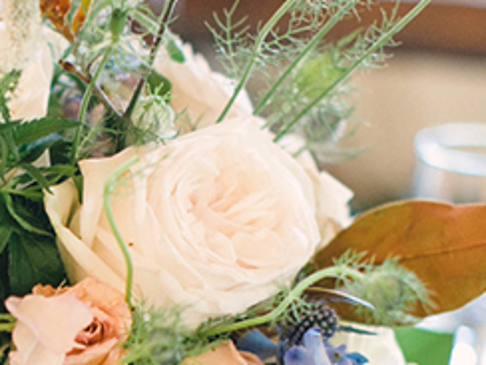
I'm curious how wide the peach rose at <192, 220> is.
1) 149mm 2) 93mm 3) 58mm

2) 93mm

